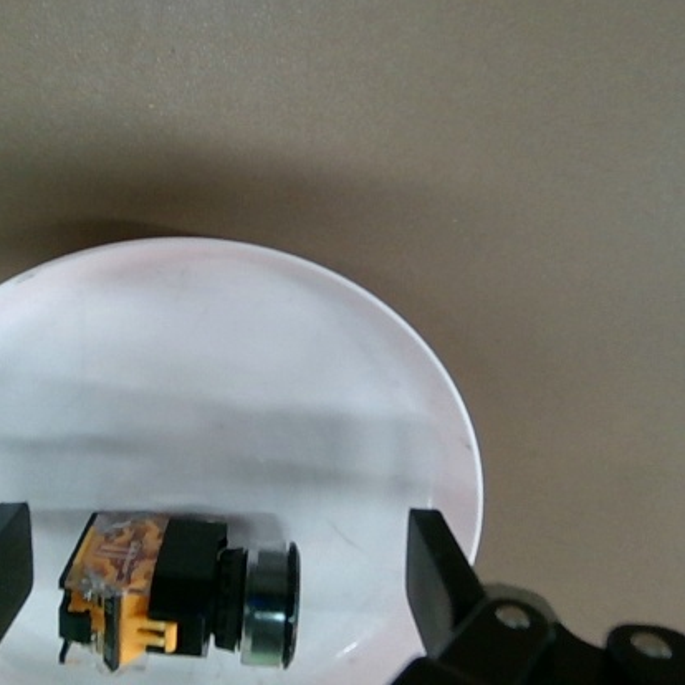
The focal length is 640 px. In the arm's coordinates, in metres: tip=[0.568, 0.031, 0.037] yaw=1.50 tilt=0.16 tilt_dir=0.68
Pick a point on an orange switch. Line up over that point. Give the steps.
Orange switch: pixel (167, 583)
Going straight down, the gripper lands at: (217, 449)
Error right in the picture ~ -0.015 m
Error up in the picture ~ -0.024 m
Picture right, in the arm's axes = (cos(yaw), sin(yaw)) = (cos(1.50), sin(1.50)) = (0.071, 0.997)
Picture up, in the arm's axes = (-sin(yaw), cos(yaw)) = (-0.997, 0.071)
Move = error right * picture right + error up * picture up = -0.015 * (0.071, 0.997) + (-0.024) * (-0.997, 0.071) = (0.023, -0.017) m
Goal = tip + move = (0.568, 0.031) + (0.023, -0.017) = (0.591, 0.014) m
Length of the move = sqrt(0.023**2 + (-0.017)**2) = 0.029 m
Already lined up (within 0.02 m)? 0.029 >= 0.02, so no
